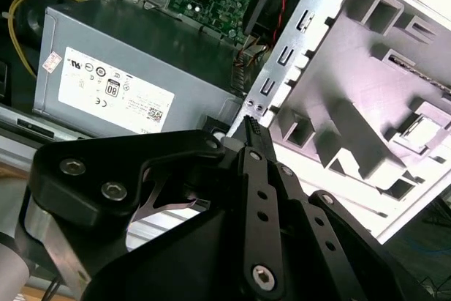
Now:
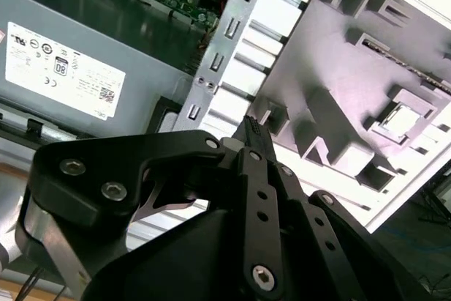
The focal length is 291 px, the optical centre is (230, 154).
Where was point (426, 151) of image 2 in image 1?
[444, 160]
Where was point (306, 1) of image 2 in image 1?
[333, 17]
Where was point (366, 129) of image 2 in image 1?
[387, 140]
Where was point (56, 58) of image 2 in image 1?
[109, 80]
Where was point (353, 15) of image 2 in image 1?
[382, 32]
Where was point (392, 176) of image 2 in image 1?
[413, 186]
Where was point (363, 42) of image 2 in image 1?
[389, 58]
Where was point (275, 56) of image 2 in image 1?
[301, 70]
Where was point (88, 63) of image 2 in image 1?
[139, 85]
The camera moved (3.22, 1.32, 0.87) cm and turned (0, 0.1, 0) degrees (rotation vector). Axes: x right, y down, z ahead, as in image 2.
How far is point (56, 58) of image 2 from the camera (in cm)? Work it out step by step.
In image 1: (109, 80)
Lens distortion: small
With the camera's turn undone = (109, 80) rotated by (0, -0.1, 0) degrees = (108, 80)
Parallax in x = 108 − 56 = 52 px
Pixels from centre = 108 − 230 = -122 px
Depth = (focal length × move right − pixels from centre × move ahead) ÷ parallax = (291 × 3.22 − (-122) × 0.87) ÷ 52 = (937.02 − (-106.14)) ÷ 52 = 1043.16 ÷ 52 = 20.1 cm
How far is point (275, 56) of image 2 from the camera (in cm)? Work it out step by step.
In image 1: (301, 70)
Lens distortion: small
With the camera's turn undone = (301, 70) rotated by (0, -0.1, 0) degrees = (300, 70)
Parallax in x = 300 − 275 = 25 px
Pixels from centre = 300 − 230 = 70 px
Depth = (focal length × move right − pixels from centre × move ahead) ÷ parallax = (291 × 3.22 − 70 × 0.87) ÷ 25 = (937.02 − 60.9) ÷ 25 = 876.12 ÷ 25 = 35.0 cm
